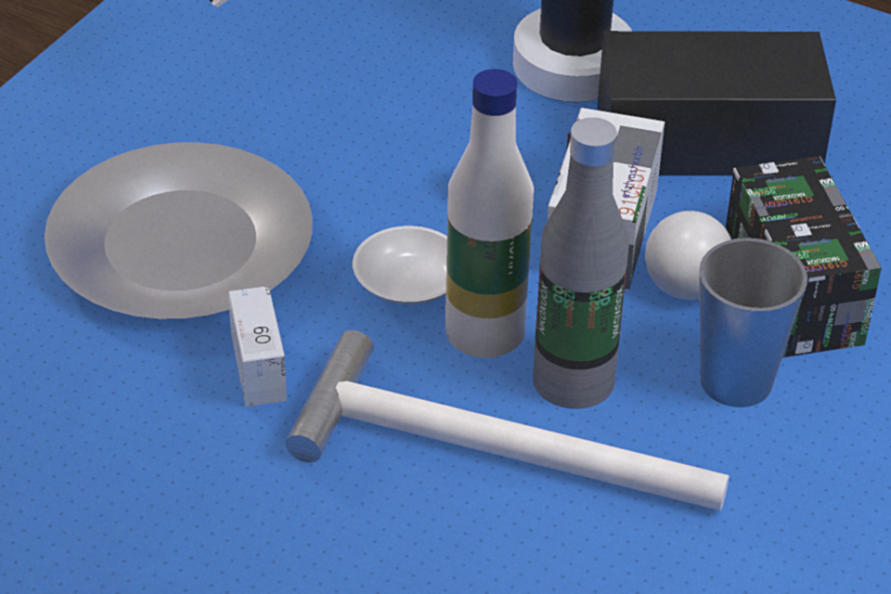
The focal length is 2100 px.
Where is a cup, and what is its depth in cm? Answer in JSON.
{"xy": [743, 332], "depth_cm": 144.8}
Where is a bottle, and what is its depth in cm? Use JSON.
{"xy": [582, 277], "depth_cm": 141.9}
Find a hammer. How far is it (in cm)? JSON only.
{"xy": [482, 432], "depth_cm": 145.8}
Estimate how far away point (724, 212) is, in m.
1.67
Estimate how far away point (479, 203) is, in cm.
144.7
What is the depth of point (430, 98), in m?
1.77
